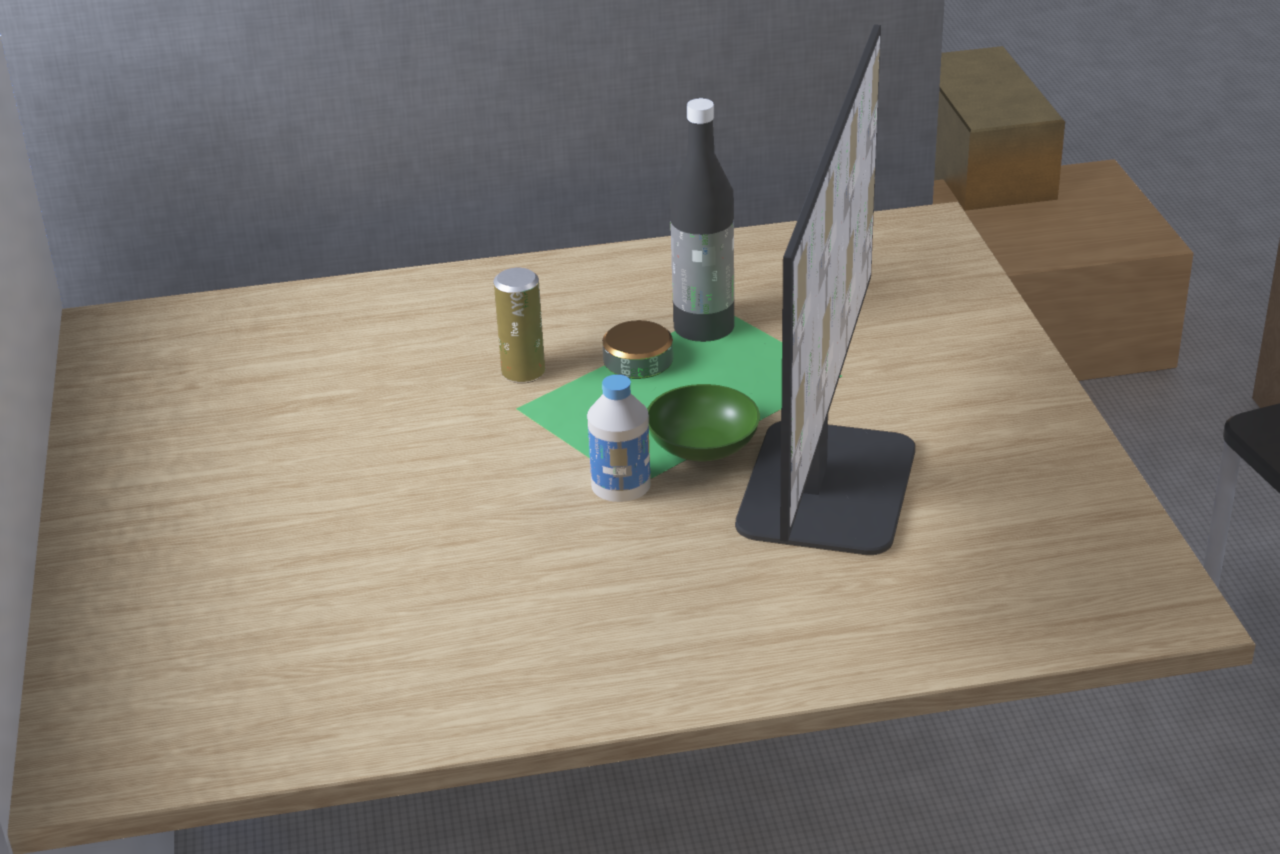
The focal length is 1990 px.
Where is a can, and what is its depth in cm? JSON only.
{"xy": [637, 349], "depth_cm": 237.1}
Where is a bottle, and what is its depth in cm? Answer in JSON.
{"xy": [702, 236], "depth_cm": 236.2}
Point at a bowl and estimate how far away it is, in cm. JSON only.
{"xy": [702, 421], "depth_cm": 229.5}
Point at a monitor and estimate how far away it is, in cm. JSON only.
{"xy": [814, 356], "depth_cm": 194.4}
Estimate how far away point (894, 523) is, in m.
2.120
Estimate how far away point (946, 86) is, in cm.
401.7
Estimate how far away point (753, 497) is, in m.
2.166
